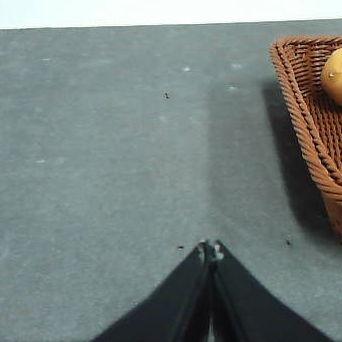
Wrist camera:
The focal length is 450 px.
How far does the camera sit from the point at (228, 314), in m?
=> 0.092 m
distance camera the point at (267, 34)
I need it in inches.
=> 27.0 in
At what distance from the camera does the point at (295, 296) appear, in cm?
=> 26.8 cm
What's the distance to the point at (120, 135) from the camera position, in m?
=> 0.439 m
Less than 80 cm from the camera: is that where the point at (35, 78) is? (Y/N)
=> Y
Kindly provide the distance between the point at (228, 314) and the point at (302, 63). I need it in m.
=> 0.431 m
